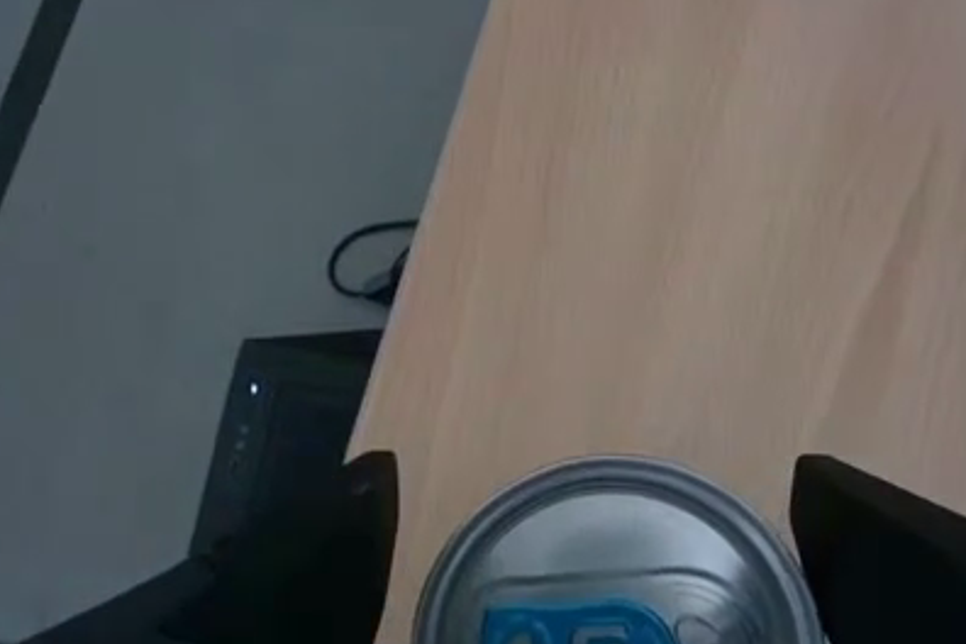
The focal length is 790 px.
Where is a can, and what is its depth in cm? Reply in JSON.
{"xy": [620, 642], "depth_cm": 8.1}
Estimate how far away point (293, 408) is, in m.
0.74
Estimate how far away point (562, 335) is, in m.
0.24
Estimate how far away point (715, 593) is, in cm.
8.5
